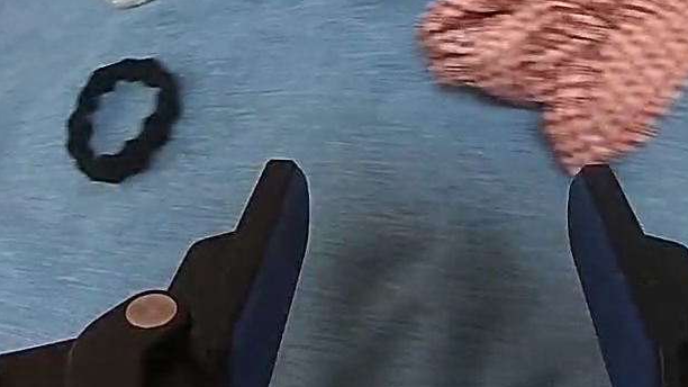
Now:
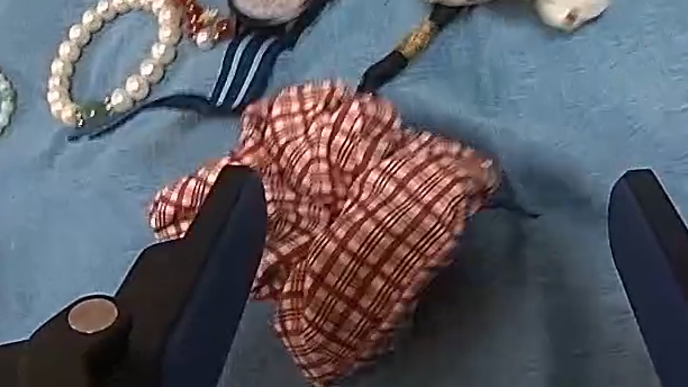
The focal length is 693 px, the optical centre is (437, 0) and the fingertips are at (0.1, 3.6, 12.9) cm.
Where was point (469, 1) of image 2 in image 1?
out of view
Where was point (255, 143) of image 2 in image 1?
out of view
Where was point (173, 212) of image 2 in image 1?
[458, 16]
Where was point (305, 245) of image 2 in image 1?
[586, 47]
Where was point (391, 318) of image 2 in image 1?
[659, 108]
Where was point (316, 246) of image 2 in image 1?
[596, 48]
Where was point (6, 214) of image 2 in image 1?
[206, 42]
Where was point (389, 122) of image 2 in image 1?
out of view
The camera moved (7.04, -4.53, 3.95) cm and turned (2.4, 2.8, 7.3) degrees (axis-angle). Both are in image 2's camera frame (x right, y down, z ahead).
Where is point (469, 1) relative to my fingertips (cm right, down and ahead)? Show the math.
Match in image 1: out of view, so can't triangulate
Depth ≈ 22.0 cm
Right of the camera = (x - centre x) · depth / focal length = (469 - 437) · 22.0 / 693 = 1.0 cm
Down from the camera = (y - centre y) · depth / focal length = (1 - 0) · 22.0 / 693 = 0.0 cm
From the fingertips = (right, down, depth) - fingertips = (1.0, 0.0, 22.0) - (0.1, 3.6, 12.9) = (0.9, -3.6, 9.1) cm
Is that point where the fingertips would close? no
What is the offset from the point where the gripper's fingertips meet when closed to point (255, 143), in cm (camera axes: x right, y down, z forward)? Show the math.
Match in image 1: out of view, so can't triangulate
Depth ≈ 19.0 cm
Right of the camera ≈ -5.2 cm
Down from the camera ≈ 4.1 cm
From the fingertips = (right, down, depth) - fingertips = (-5.2, 4.1, 19.0) - (0.1, 3.6, 12.9) = (-5.3, 0.5, 6.1) cm
Is that point where the fingertips would close? no
